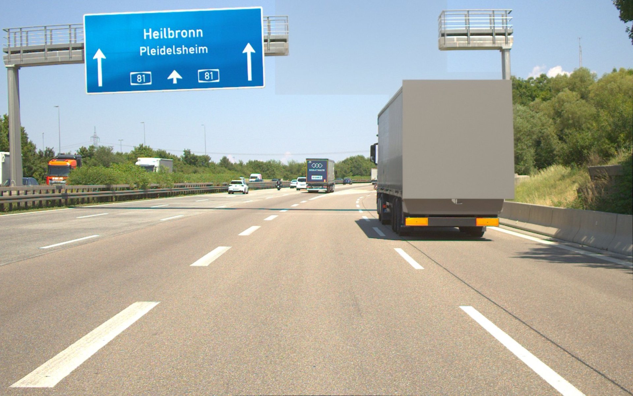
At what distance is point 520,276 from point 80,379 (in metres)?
10.8

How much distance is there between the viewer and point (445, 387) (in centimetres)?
859

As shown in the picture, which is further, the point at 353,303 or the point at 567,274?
the point at 567,274

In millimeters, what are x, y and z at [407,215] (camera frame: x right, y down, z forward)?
(2659, 620, 32279)

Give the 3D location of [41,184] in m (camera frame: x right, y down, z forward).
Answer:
(-13.24, -0.43, 54.83)

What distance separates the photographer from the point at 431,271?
19233 mm

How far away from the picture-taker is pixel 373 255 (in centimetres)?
2327

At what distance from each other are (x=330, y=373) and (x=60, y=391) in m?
2.15

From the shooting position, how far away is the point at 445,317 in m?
12.8

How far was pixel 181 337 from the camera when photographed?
36.0 feet

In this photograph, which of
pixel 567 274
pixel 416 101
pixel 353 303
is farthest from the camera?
pixel 416 101

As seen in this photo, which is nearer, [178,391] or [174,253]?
[178,391]

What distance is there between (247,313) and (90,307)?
2.08 metres

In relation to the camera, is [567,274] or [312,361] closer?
[312,361]

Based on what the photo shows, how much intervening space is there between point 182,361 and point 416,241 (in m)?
18.9

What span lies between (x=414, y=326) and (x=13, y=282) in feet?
22.7

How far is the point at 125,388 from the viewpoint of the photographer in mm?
8272

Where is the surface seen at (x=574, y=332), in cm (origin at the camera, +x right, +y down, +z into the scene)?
(267, 141, 1159)

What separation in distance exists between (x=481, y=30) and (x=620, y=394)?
4937 cm

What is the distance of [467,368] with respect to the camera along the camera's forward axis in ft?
30.6

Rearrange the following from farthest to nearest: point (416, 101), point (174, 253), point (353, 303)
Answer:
point (416, 101), point (174, 253), point (353, 303)

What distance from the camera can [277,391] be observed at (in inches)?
325

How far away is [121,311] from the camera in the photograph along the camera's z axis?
43.3ft
